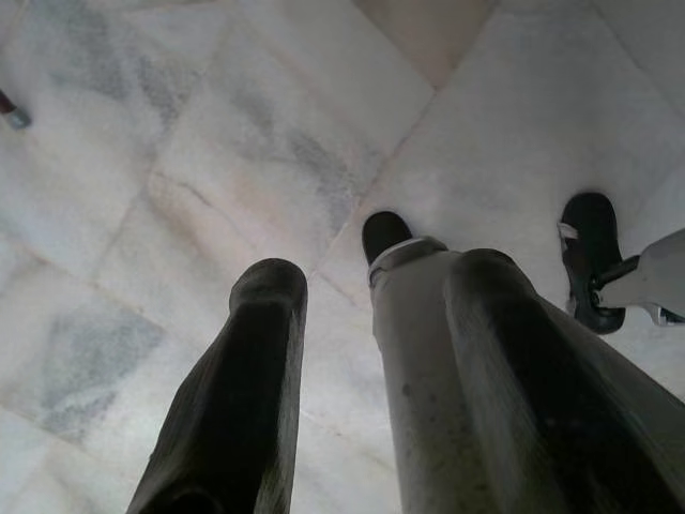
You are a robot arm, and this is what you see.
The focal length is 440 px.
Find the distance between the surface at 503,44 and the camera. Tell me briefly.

It's about 54.5 centimetres away.

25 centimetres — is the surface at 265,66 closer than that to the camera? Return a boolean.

false

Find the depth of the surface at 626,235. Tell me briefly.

57.2 centimetres, roughly.

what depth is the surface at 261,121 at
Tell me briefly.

Its depth is about 57.4 centimetres.

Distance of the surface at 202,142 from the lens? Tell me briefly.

58.2 centimetres from the camera.

